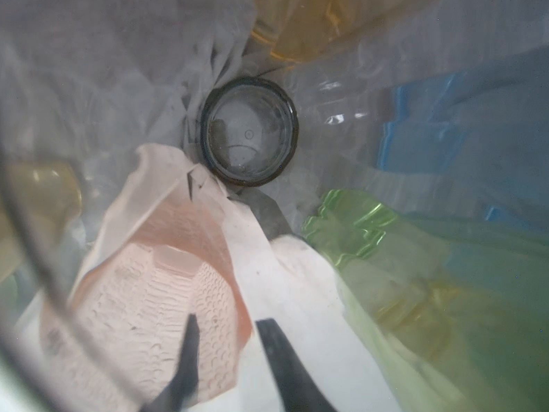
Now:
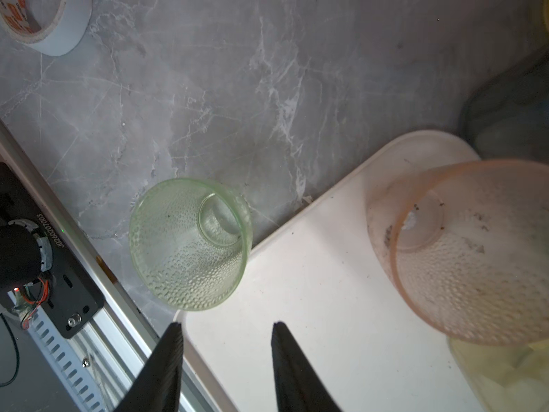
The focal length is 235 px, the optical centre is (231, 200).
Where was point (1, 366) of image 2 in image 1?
out of view
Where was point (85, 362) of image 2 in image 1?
out of view
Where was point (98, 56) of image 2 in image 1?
out of view
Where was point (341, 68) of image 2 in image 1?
[60, 78]
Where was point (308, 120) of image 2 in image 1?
[40, 149]
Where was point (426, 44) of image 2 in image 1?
[150, 48]
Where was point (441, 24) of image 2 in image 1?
[159, 24]
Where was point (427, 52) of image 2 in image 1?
[154, 58]
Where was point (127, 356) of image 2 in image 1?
out of view
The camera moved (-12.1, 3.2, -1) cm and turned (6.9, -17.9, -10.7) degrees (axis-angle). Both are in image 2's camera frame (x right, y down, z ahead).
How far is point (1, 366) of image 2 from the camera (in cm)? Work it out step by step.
Match in image 1: out of view, so can't triangulate
Depth by eye ~ 29.6 cm
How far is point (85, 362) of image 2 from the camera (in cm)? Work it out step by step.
Match in image 1: out of view, so can't triangulate
Depth by eye ~ 26.9 cm
